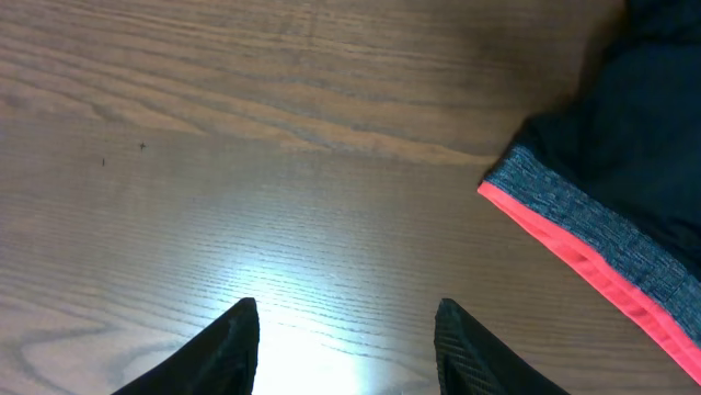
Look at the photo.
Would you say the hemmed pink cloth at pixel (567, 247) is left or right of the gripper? For the hemmed pink cloth at pixel (567, 247), it's right.
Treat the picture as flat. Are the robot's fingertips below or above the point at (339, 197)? The robot's fingertips appear below the point at (339, 197) in the picture.
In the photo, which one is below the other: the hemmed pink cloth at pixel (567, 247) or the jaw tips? In the photo, the jaw tips are below the hemmed pink cloth at pixel (567, 247).
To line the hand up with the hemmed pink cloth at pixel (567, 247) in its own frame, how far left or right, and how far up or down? The in-plane displacement from the gripper axis to the hemmed pink cloth at pixel (567, 247) amounts to 17.2 centimeters to the right and 8.1 centimeters down.
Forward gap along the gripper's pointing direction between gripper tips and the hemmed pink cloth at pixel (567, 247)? 16.5 centimeters from the fingertips.
